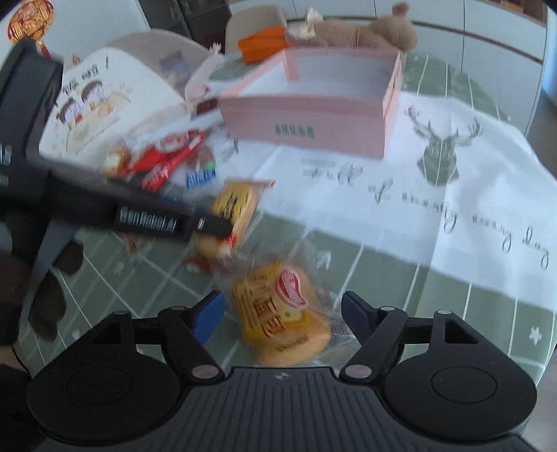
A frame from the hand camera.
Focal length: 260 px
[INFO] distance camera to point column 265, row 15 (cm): 99.4
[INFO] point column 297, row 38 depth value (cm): 38.9
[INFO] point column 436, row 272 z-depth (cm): 17.6
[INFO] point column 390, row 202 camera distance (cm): 22.3
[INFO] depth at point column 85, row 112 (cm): 37.6
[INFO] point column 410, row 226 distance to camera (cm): 20.4
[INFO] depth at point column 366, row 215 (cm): 22.1
